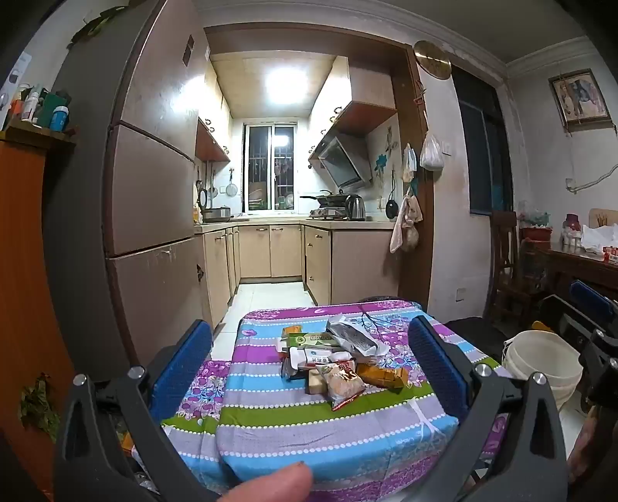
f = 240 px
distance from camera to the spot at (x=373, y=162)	79.6in
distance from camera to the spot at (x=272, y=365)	18.4in
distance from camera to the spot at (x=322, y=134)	88.1in
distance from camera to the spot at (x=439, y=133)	47.7in
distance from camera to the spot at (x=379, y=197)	77.6in
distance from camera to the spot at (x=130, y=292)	18.6in
